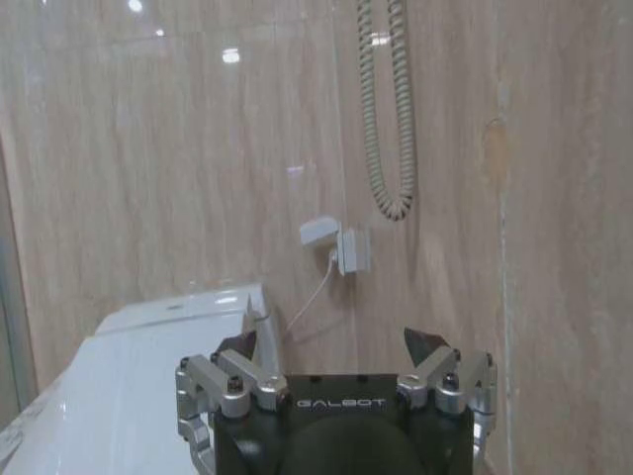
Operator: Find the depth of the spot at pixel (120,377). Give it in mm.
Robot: Roughly 621 mm.
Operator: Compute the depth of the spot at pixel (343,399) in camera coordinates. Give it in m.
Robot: Approximately 0.134 m.
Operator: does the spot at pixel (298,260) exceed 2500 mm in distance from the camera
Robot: no
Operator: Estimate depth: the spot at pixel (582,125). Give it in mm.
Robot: Maybe 157 mm.
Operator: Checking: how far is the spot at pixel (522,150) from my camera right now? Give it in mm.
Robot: 201 mm.
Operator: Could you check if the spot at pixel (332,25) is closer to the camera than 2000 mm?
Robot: yes
